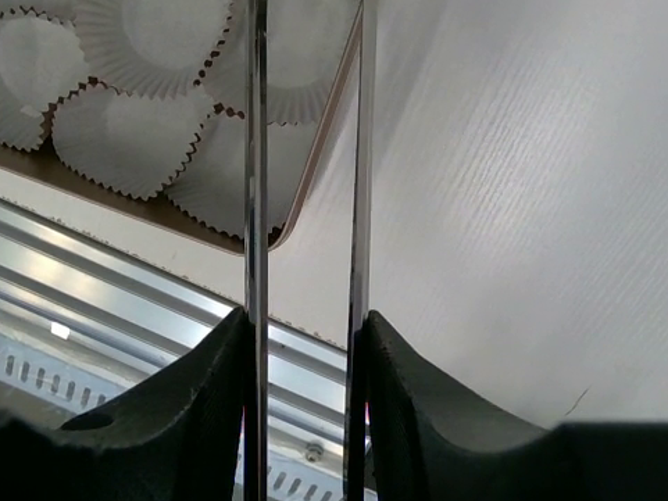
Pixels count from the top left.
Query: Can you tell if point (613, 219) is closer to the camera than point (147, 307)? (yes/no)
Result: yes
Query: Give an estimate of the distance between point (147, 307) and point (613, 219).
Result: 26.6 centimetres
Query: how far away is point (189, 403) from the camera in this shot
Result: 8.2 centimetres
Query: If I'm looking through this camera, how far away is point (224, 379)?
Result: 9.9 centimetres
